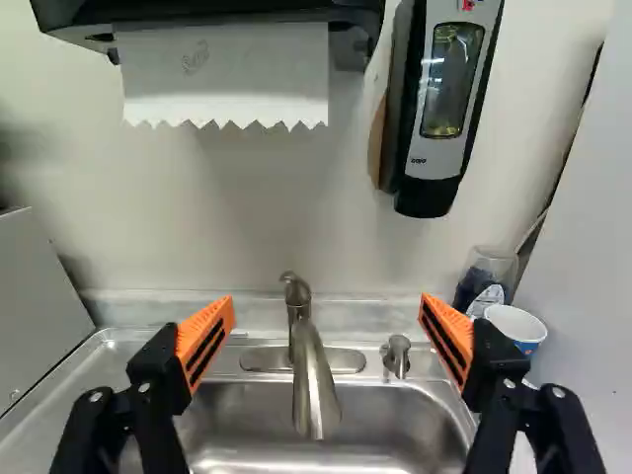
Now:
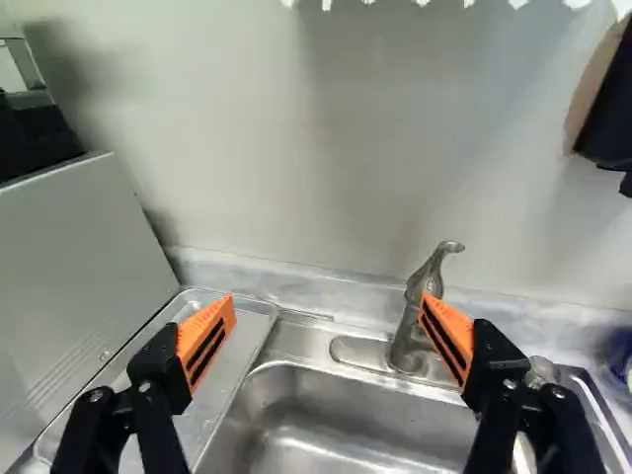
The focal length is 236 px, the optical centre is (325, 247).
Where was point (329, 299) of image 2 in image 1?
[241, 319]
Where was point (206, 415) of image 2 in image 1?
hidden
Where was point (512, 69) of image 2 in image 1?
[325, 143]
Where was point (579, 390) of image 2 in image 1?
[435, 359]
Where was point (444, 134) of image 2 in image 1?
[297, 183]
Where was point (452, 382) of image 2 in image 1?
[338, 367]
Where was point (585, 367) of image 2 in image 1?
hidden
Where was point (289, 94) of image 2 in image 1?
[184, 159]
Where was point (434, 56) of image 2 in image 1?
[277, 136]
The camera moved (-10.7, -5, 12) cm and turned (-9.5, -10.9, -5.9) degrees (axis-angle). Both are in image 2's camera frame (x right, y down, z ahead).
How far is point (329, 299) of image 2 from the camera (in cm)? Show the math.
Match in image 1: (241, 319)
Lens distortion: small
With the camera's turn undone = (241, 319) rotated by (9.5, 10.9, 5.9) degrees = (286, 270)
Parallax in x = 286 - 329 = -43 px
Pixels from centre = 286 - 325 = -39 px
Depth = (focal length * move right - pixels from centre * move ahead) / parallax = (236 * (-10.7) - (-39) * 12) / (-43) = (-2525.2 - (-468)) / (-43) = -2057.2 / (-43) = 47.8 cm
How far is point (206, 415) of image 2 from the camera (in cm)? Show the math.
Match in image 1: hidden, so can't triangulate
Estimated depth: about 34.8 cm
